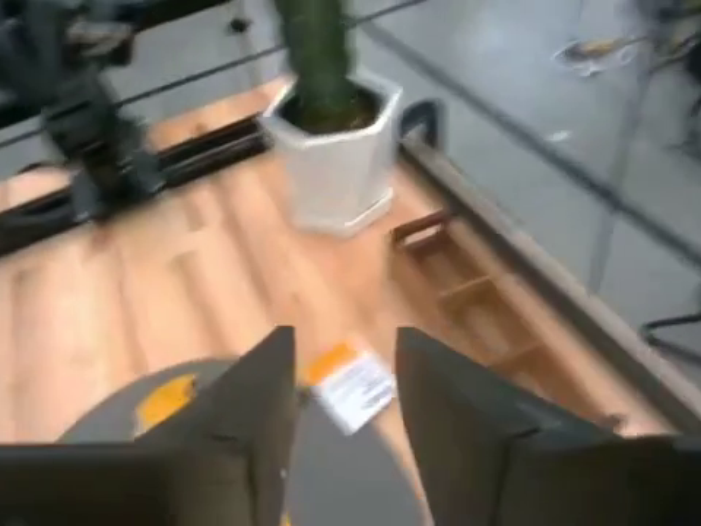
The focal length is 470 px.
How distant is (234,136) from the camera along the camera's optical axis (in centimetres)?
69.5

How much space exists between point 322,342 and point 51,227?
0.411 m

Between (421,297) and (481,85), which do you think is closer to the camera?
(421,297)

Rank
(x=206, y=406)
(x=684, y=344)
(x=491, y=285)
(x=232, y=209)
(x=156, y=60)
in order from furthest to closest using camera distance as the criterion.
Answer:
(x=156, y=60), (x=684, y=344), (x=232, y=209), (x=491, y=285), (x=206, y=406)

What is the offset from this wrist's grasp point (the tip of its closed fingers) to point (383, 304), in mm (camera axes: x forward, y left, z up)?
(390, -33, -24)

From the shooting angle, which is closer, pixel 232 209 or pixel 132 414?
pixel 132 414

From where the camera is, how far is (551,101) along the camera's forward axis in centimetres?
209.8

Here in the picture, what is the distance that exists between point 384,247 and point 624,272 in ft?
4.042

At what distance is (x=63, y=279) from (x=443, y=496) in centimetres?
59.8

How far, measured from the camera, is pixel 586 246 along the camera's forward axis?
1.575m

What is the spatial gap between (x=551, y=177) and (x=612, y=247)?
36.0cm

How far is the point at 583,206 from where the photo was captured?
5.535ft

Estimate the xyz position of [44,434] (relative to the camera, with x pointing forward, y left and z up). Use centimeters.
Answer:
(42.6, 29.4, -16.6)

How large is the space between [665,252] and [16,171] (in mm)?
1711

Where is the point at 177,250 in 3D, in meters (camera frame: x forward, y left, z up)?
(0.571, 0.215, 0.015)

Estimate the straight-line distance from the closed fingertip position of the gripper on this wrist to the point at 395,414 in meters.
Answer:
0.337

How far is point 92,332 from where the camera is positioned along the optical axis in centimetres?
50.0

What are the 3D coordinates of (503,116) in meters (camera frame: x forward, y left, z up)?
(2.063, -0.637, 0.618)

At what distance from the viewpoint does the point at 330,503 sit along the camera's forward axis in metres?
0.376

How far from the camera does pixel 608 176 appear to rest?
1770 mm

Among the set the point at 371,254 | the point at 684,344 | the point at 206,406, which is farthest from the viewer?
the point at 684,344

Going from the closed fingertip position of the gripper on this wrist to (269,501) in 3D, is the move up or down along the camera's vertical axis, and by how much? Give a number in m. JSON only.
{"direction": "down", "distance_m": 0.017}

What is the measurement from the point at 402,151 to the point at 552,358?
346 millimetres

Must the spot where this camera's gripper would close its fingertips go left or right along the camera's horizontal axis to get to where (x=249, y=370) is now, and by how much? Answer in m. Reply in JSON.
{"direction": "left", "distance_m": 0.017}

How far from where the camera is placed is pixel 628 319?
139.6 cm

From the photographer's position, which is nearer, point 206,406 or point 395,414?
point 206,406

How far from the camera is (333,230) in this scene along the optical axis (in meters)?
0.558
